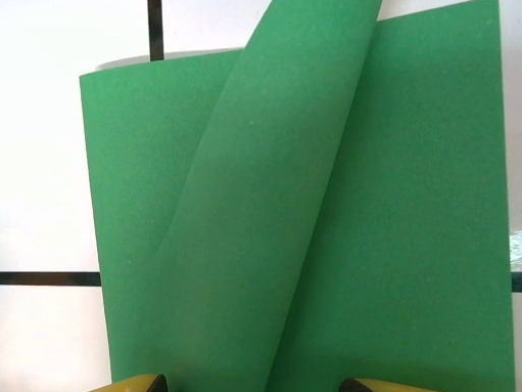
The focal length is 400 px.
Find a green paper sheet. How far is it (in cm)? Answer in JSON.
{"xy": [215, 148], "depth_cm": 8.3}
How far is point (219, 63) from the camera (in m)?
0.09
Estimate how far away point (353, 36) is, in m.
0.07
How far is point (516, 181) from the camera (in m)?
0.07
